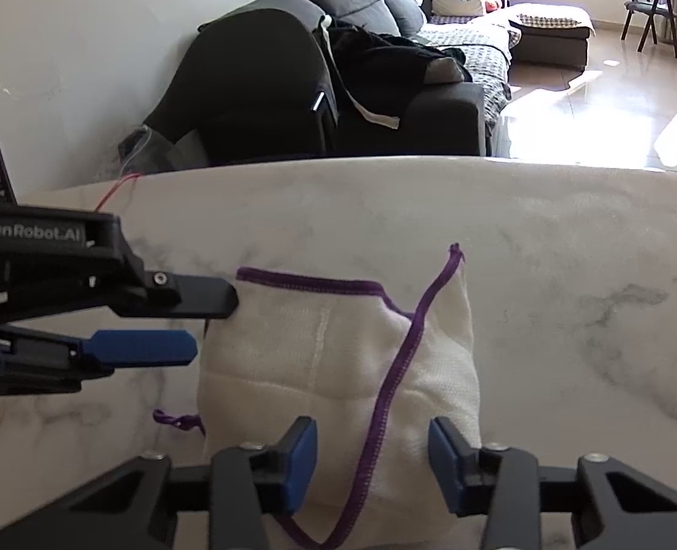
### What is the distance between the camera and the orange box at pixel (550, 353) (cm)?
I don't see any orange box in this image.

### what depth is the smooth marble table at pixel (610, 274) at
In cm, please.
23.4 centimetres.

